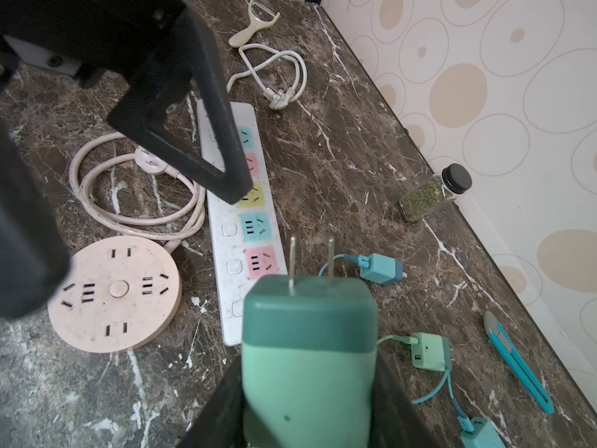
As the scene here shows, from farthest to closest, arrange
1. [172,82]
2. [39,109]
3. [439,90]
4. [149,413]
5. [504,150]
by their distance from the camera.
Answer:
[439,90], [504,150], [39,109], [149,413], [172,82]

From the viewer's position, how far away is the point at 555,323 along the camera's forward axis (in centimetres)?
44.8

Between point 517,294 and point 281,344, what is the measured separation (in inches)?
23.82

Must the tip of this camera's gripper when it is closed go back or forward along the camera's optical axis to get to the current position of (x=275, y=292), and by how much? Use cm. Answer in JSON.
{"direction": "back", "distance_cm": 1.7}

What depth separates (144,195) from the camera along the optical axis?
30.8cm

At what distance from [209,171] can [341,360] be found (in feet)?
0.335

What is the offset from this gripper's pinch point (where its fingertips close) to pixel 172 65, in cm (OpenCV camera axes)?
(-6.2, -12.1, 2.7)

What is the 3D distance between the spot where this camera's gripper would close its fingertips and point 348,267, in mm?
275

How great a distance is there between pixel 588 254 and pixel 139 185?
668 millimetres

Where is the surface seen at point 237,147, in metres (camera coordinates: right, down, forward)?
(-0.030, -0.035, 0.123)

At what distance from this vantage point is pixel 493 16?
1.281ft

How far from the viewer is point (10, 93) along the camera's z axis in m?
0.303

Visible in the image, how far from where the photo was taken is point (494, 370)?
37.5cm

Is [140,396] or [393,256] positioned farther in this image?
[393,256]

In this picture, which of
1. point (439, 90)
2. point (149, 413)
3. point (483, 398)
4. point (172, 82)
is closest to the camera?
point (172, 82)

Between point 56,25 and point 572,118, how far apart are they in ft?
1.855

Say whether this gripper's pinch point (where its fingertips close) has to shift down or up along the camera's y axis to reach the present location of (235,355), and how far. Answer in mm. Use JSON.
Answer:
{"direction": "down", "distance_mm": 83}

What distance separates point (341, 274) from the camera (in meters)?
0.353

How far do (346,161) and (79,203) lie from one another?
0.370 meters

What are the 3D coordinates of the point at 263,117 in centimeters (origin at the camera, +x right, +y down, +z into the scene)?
(-5.7, -16.5, 41.6)

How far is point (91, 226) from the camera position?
27.8 cm

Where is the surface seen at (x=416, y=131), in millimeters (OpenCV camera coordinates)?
(265, -194, 553)

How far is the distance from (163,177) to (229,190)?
0.241m

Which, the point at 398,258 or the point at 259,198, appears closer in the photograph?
the point at 259,198

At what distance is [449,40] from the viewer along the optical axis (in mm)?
450

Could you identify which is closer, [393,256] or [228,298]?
[228,298]

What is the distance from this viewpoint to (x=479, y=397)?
0.349m
